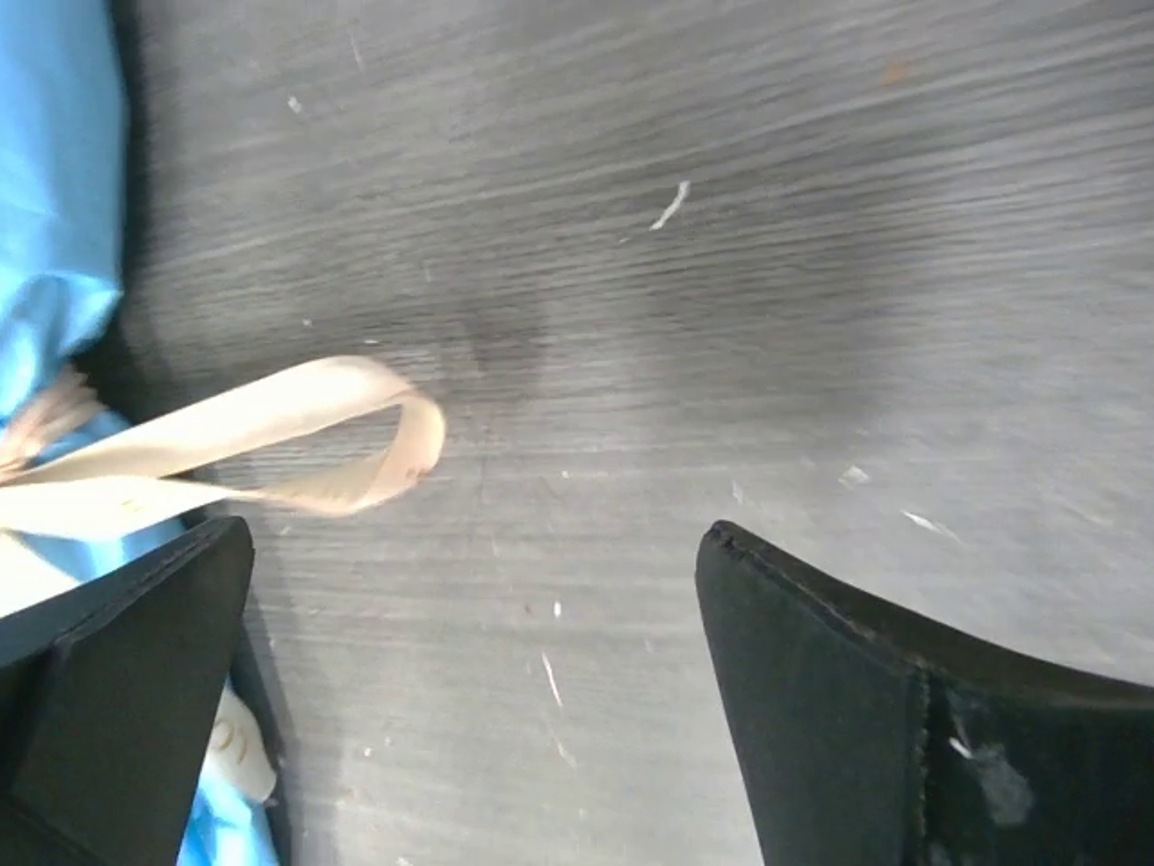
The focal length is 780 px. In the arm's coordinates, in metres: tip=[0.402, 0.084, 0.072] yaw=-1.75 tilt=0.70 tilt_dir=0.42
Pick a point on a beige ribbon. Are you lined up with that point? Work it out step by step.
Beige ribbon: at (96, 495)
Where the gripper would land, going straight down: (570, 448)
Error right in the picture ≈ -0.115 m
Error up in the picture ≈ -0.014 m
Picture right, in the arm's axes = (cos(yaw), sin(yaw)) = (cos(-1.75), sin(-1.75)) = (-0.178, -0.984)
Picture up, in the arm's axes = (-sin(yaw), cos(yaw)) = (0.984, -0.178)
Move = error right * picture right + error up * picture up = -0.115 * (-0.178, -0.984) + (-0.014) * (0.984, -0.178) = (0.007, 0.116) m
New position = tip + move = (0.402, 0.084) + (0.007, 0.116) = (0.409, 0.200) m
Distance to move = sqrt(0.007^2 + 0.116^2) = 0.116 m
Lined up (within 0.02 m)? 0.116 >= 0.02, so no
